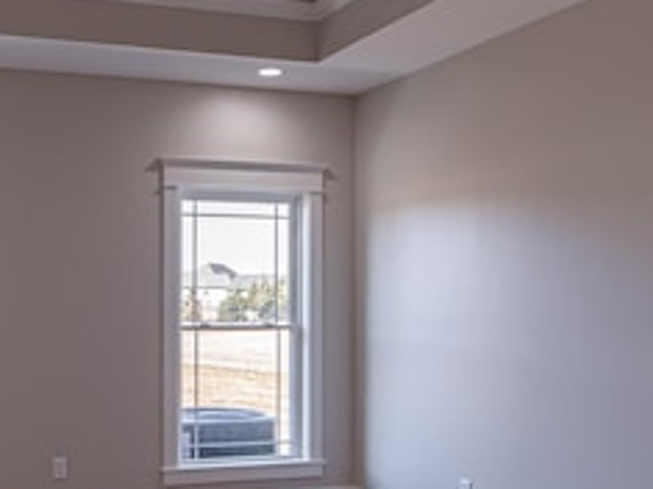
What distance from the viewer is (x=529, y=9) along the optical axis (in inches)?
174

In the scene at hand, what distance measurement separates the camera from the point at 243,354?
5.72 meters

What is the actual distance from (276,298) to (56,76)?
198 cm

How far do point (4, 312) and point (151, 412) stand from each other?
1.08m

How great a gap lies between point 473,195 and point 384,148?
908 millimetres

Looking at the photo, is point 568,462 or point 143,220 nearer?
point 568,462

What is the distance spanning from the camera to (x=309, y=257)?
587 cm

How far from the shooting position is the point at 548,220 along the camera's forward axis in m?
4.53

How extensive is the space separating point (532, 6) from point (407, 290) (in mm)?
1806

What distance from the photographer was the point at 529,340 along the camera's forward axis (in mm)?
4603

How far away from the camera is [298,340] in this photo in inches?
232

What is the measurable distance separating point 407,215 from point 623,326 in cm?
168

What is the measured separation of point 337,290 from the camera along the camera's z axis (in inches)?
234

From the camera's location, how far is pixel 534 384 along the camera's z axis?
4.56m

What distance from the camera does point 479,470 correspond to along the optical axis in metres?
4.89

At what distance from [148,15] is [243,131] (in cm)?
115

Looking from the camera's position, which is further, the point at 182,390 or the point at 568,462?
the point at 182,390

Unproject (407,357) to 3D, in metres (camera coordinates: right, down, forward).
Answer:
(0.44, 0.67, 5.48)

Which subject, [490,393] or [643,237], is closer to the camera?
[643,237]

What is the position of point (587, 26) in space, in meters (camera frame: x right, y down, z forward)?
(1.11, -0.96, 4.34)

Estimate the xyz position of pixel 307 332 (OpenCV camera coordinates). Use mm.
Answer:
(-147, 566, 5860)
